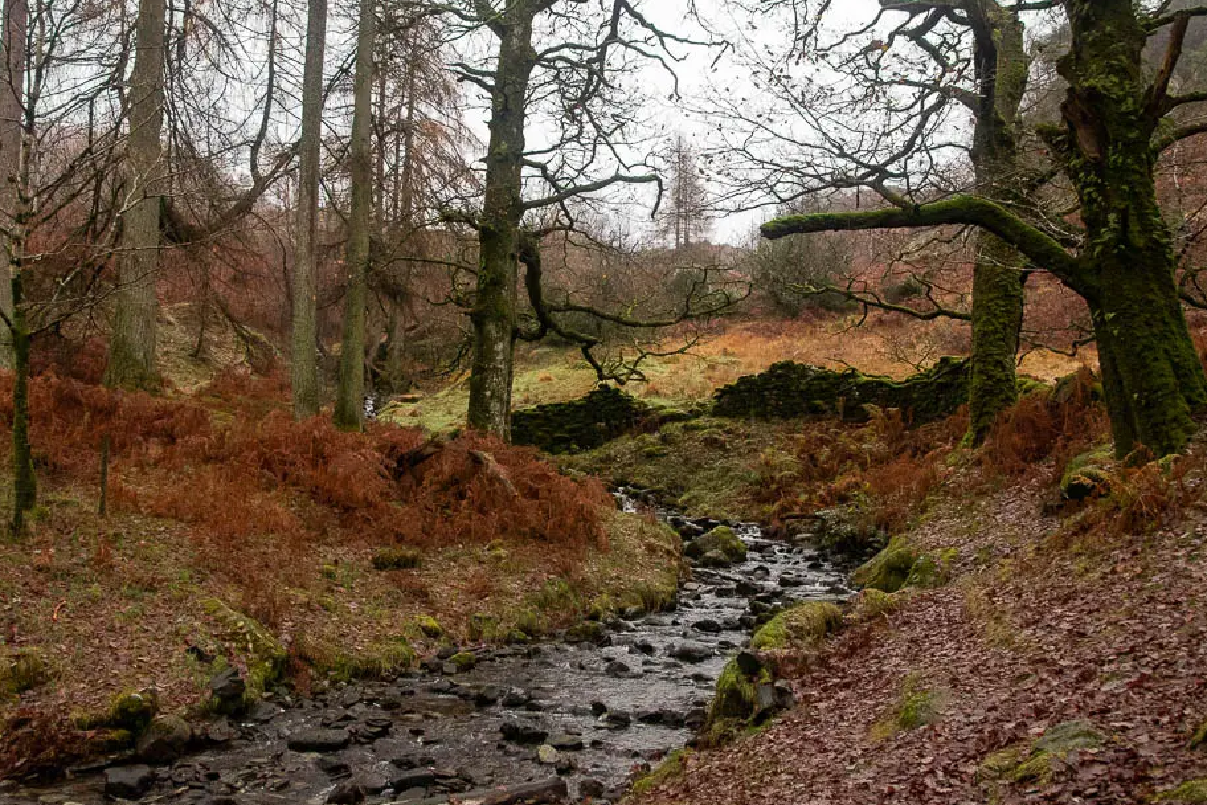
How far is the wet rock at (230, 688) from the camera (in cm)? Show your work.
Edge pixels: (229, 666), (229, 716)
Actual size ≈ 36.9 cm
Size in pixels = 716 − 666 = 50 px
Focal length ≈ 850 px
Distance from the camera = focal length × actual size ÷ size in pixels = 850 × 36.9 ÷ 50 = 627.3 cm
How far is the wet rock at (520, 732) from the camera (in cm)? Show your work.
Edge pixels: (499, 726), (545, 740)
Actual size ≈ 36.1 cm
Size in pixels = √((545 − 499)² + (740 − 726)²) = 48 px
Distance from the camera = focal length × actual size ÷ size in pixels = 850 × 36.1 ÷ 48 = 639.3 cm
